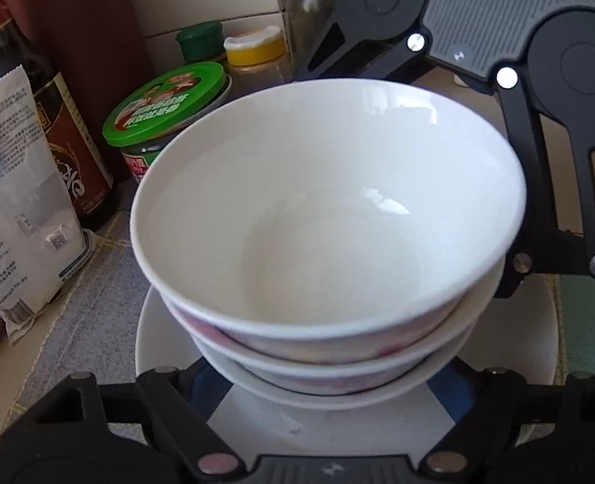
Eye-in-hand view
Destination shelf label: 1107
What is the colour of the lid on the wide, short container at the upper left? The lid is bright green.
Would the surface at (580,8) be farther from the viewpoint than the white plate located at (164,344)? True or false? False.
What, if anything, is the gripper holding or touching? A stack of bowls
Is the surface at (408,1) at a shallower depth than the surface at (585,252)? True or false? False.
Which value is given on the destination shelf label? The destination shelf label gives the value 1107.
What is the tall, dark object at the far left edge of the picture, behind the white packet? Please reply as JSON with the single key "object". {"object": "bottle"}
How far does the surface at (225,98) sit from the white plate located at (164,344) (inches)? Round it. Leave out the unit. 7
